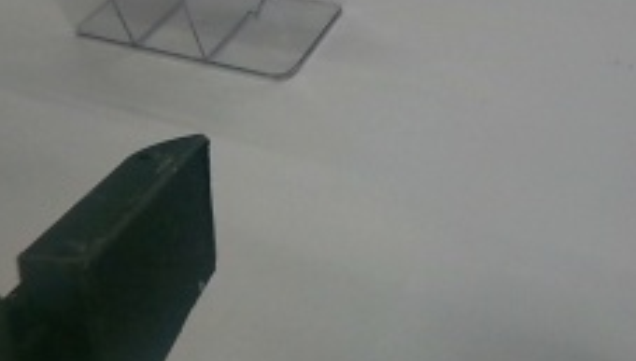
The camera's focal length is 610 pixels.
The depth of the point at (561, 107) exceeds that of the point at (455, 244) by three centimetres.
In terms of distance to the camera, between the point at (382, 32) and the point at (584, 104) the larger belongs to the point at (382, 32).
In camera coordinates, the point at (586, 138) has a depth of twenty-two centimetres.
In camera coordinates, the point at (469, 197) has a depth of twenty-one centimetres.
